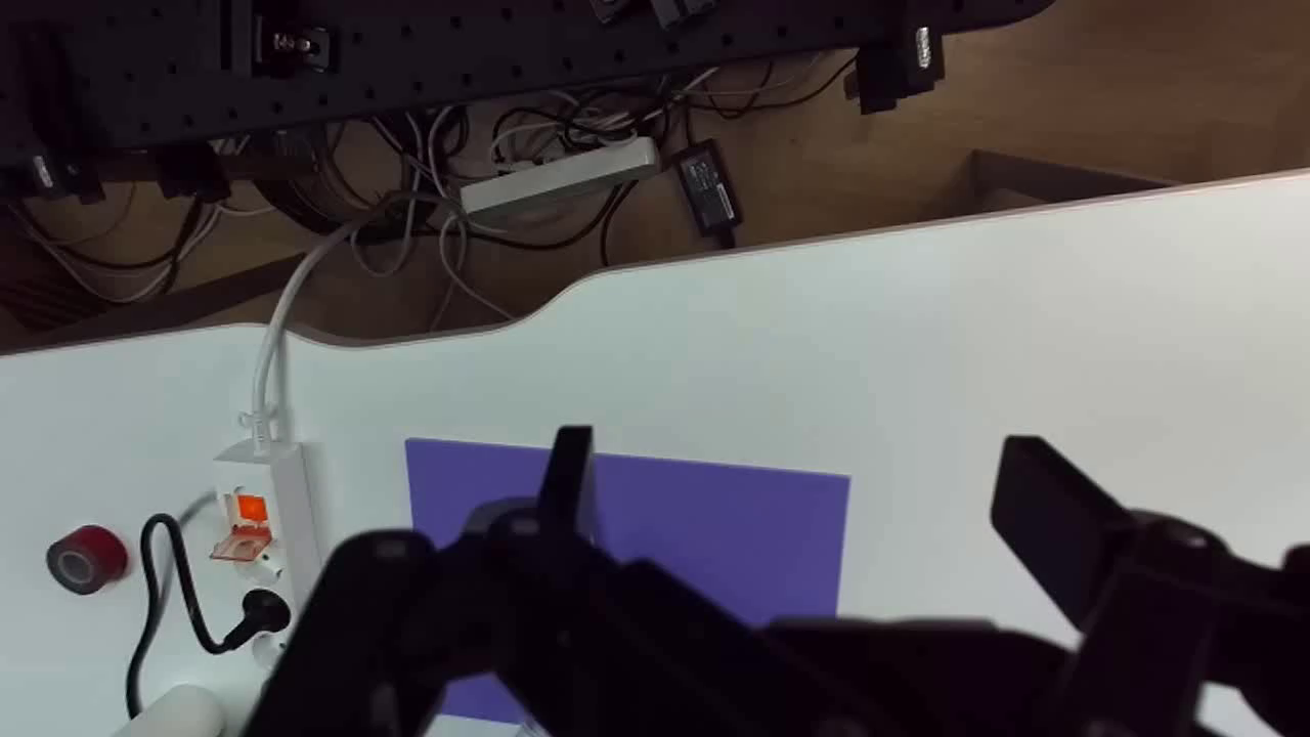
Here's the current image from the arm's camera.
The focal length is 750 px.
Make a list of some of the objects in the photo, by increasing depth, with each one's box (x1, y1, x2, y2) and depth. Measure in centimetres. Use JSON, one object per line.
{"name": "white power strip", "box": [211, 439, 322, 669], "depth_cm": 54.8}
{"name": "purple rectangular mat", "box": [406, 439, 849, 723], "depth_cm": 54.8}
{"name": "black power plug", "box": [222, 589, 291, 651], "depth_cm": 56.9}
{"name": "red tape roll", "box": [46, 525, 128, 595], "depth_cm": 59.8}
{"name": "black power adapter", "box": [672, 139, 743, 249], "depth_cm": 116.8}
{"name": "white power strip", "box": [461, 137, 661, 222], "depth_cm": 119.1}

